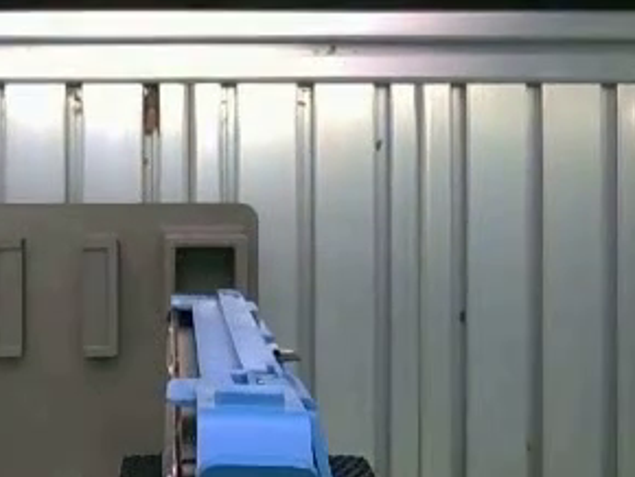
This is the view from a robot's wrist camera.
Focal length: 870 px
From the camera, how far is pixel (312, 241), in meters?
around 0.458 m

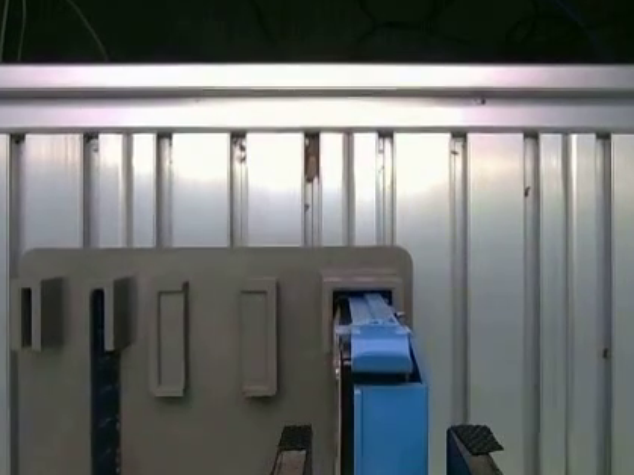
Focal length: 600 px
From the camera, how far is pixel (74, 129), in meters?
around 0.329 m

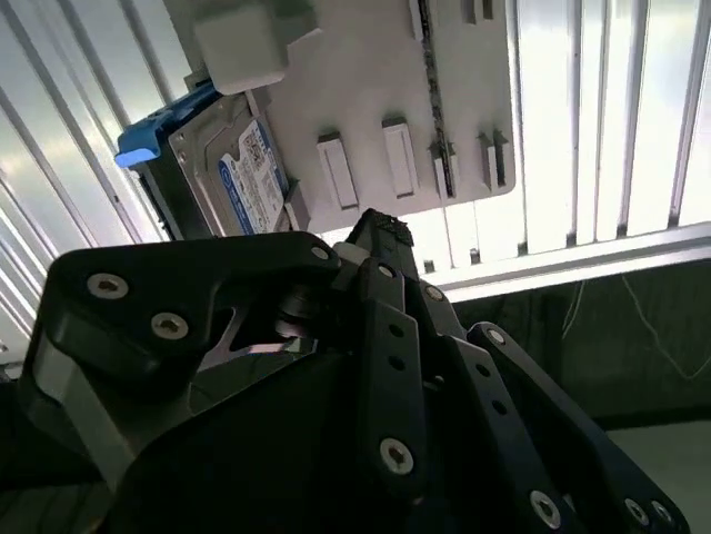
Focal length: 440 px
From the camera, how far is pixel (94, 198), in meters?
around 0.357 m

